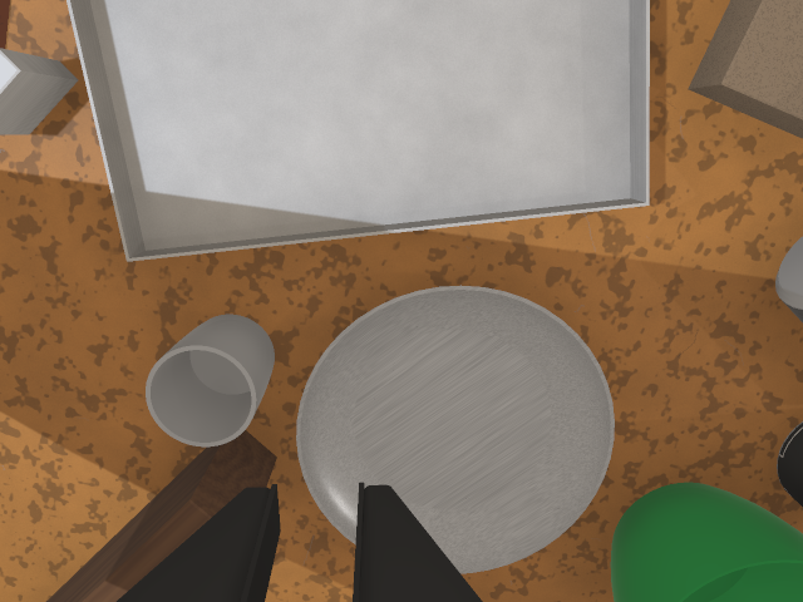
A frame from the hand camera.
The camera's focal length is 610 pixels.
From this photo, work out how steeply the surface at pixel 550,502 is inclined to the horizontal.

31°.

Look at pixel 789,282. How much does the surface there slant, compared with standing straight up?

0°.

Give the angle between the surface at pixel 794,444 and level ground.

90°.

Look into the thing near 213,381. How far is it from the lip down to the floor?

5.4cm.

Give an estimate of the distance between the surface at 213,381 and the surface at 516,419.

17.8cm.

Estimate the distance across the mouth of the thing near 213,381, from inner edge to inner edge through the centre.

4.9cm.

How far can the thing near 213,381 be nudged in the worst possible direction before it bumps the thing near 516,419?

2.0cm.

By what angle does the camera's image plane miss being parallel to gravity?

75°.

